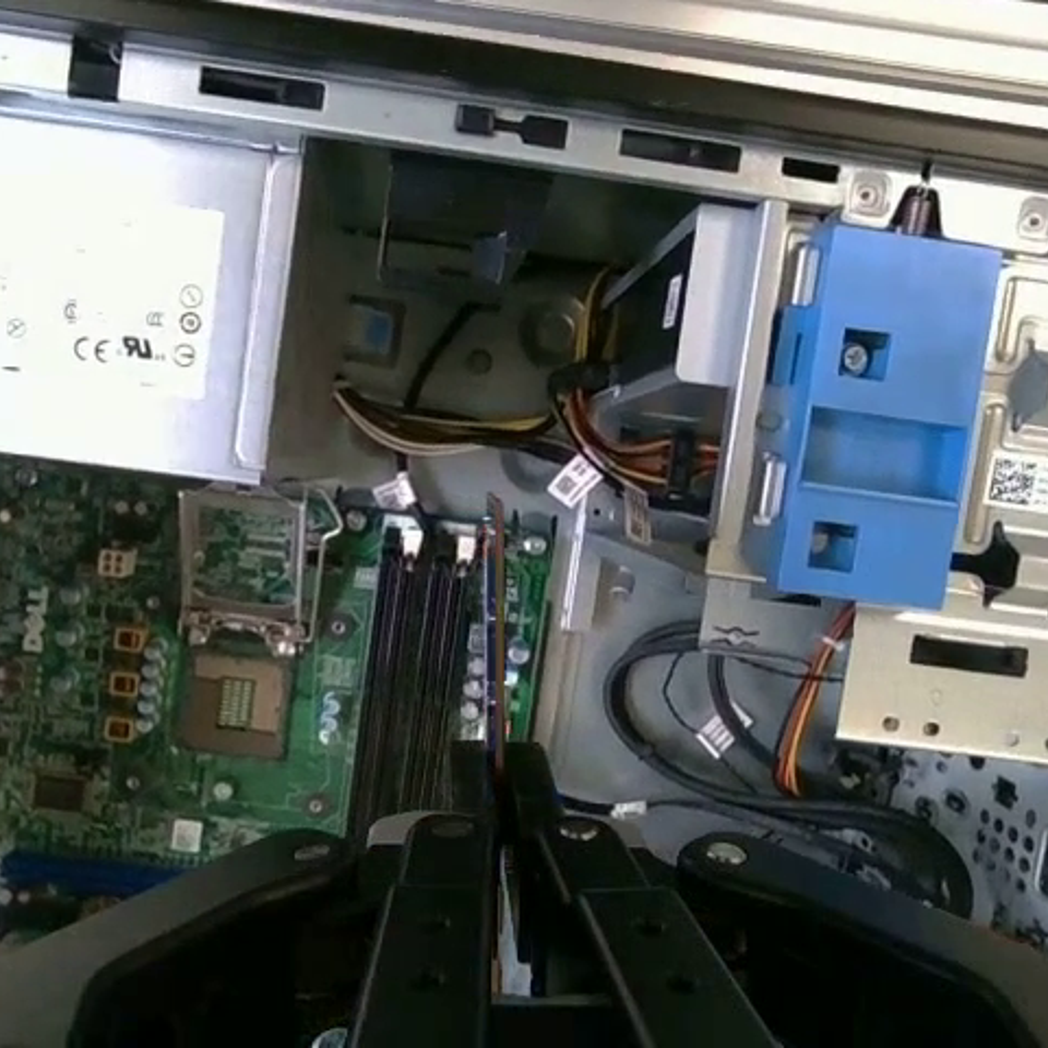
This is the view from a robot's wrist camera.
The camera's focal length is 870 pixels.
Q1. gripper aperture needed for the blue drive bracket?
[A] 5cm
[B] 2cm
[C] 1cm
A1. [A]

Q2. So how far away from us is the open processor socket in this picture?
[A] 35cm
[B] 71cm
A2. [A]

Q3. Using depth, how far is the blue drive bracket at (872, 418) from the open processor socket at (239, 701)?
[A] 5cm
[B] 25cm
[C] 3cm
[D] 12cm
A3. [B]

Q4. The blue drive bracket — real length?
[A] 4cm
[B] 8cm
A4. [B]

